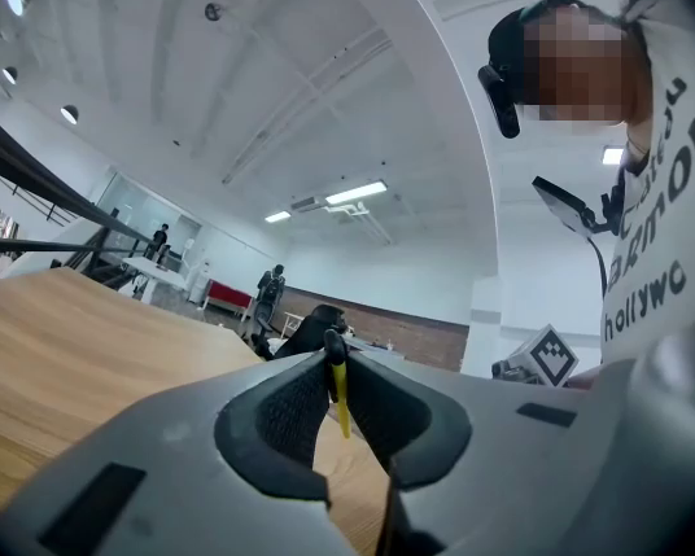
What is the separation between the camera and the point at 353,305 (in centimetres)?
410.2

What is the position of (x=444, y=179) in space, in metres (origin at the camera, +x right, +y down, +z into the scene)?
(1.461, -1.430, 2.556)

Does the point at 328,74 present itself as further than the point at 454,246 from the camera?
No

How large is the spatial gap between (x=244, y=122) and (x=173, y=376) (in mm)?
3955

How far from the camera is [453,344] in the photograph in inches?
109.90

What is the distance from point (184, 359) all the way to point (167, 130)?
596.4cm

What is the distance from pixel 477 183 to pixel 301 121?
97.35 inches

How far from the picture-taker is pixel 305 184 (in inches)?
151.08

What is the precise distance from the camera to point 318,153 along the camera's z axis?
2.903 metres

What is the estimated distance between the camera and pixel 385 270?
12.725ft

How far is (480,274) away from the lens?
2.533m

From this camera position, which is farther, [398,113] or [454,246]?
[454,246]

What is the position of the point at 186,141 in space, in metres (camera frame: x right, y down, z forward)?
(-3.956, -3.277, 3.222)

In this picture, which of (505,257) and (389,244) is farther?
(389,244)

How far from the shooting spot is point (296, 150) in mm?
2962

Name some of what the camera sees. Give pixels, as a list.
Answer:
- knife [340,398]

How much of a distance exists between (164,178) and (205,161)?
121.3 centimetres

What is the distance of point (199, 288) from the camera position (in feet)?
13.863
